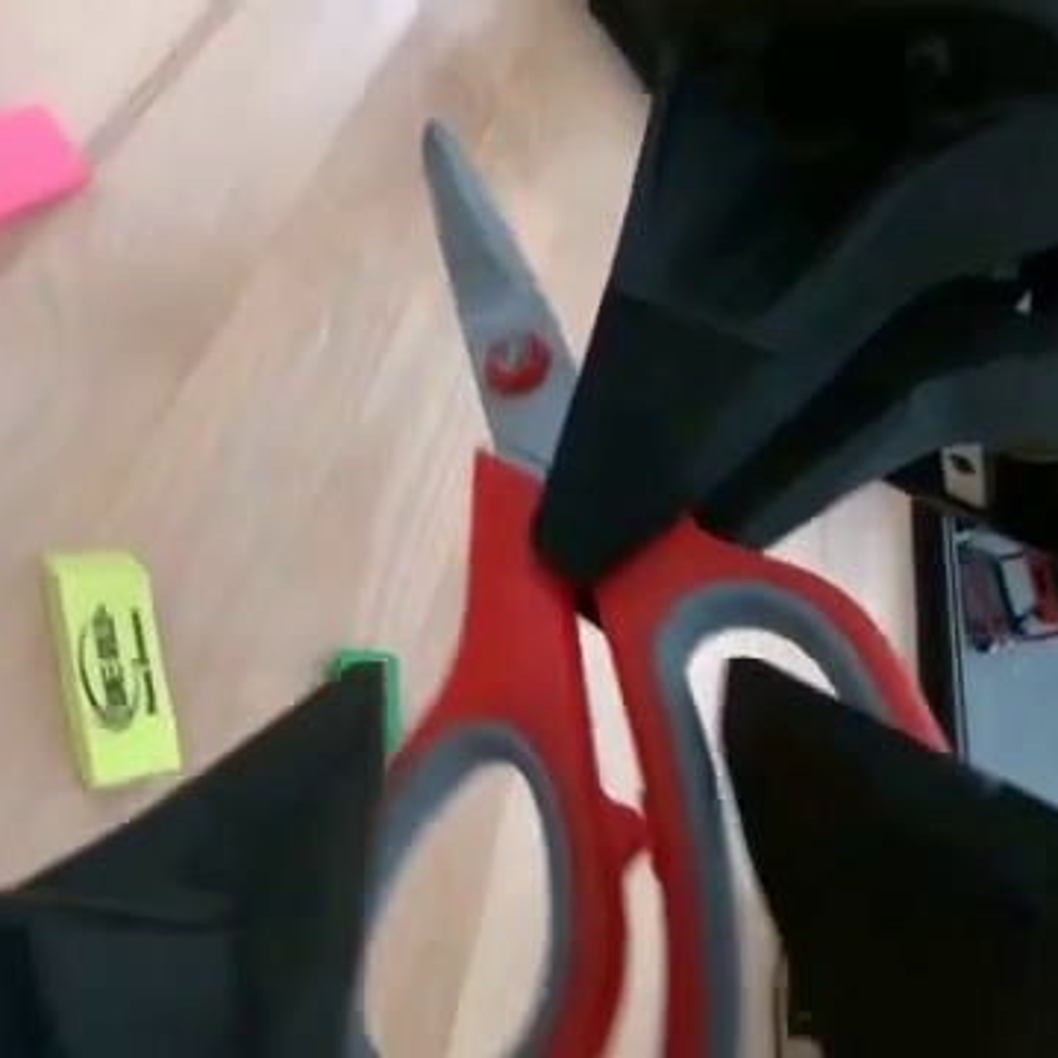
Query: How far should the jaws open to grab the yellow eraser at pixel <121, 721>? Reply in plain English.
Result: 2.0 centimeters or so.
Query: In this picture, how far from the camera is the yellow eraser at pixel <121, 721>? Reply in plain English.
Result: It's 19.3 centimeters away.
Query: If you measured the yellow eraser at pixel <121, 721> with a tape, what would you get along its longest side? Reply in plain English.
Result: About 4.7 centimeters, I think.
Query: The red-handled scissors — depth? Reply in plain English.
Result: Depth: 11.3 centimeters.
